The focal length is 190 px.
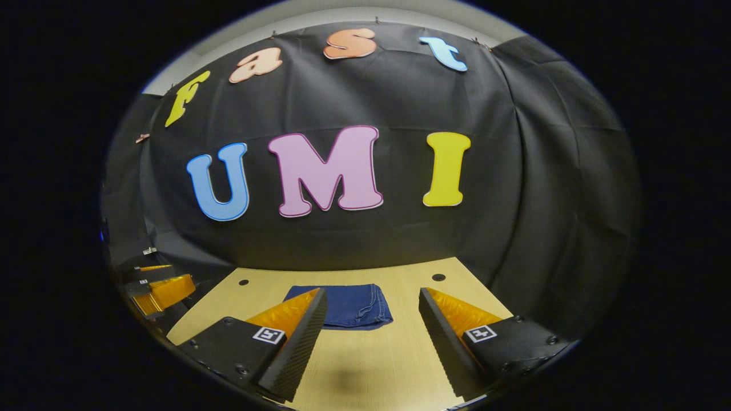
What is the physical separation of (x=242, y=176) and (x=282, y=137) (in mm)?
219

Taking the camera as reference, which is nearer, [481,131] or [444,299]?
[444,299]

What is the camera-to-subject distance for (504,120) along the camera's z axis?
0.498 metres

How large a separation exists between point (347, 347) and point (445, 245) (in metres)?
0.579

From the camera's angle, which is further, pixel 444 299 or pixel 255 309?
pixel 255 309

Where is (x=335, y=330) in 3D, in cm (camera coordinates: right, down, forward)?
(-9.0, 39.4, 41.8)

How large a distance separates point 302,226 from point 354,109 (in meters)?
0.485

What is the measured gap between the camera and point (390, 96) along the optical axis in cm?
48.2

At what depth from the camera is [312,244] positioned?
0.667 metres

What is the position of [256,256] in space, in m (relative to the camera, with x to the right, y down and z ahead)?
(-0.483, 0.229, 0.679)

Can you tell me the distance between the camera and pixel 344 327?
42.1 centimetres

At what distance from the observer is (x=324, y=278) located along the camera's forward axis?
0.687m

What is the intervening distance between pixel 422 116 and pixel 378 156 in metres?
0.217

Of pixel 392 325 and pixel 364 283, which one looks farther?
pixel 364 283

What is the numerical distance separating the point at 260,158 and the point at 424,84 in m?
0.633

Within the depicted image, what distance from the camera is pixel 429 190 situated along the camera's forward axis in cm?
61.5

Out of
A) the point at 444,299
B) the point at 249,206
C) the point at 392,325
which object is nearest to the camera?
the point at 444,299

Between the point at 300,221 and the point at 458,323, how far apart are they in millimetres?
620

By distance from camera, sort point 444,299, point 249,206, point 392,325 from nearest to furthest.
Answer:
point 444,299 → point 392,325 → point 249,206

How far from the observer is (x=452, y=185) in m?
0.608

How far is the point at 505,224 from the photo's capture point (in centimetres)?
61.3

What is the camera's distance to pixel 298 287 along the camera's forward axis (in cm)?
62.7

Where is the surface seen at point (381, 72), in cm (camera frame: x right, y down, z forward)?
(5.1, -52.2, 44.8)
